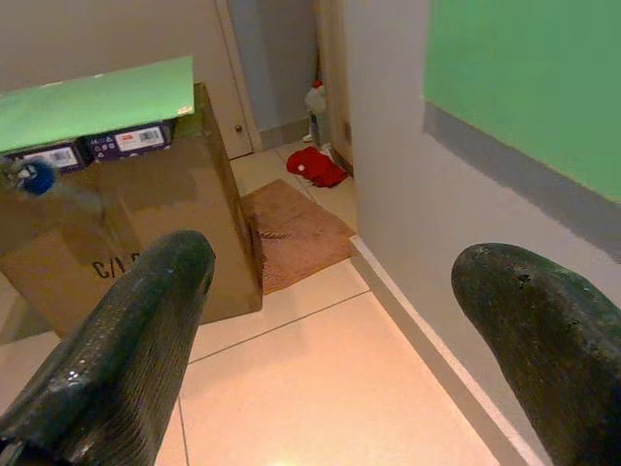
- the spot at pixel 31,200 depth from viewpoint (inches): 28.2
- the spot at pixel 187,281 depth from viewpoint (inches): 3.3
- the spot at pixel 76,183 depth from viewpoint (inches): 28.1
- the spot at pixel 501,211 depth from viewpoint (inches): 18.8
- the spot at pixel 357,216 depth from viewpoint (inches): 38.8
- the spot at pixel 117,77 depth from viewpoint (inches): 37.4
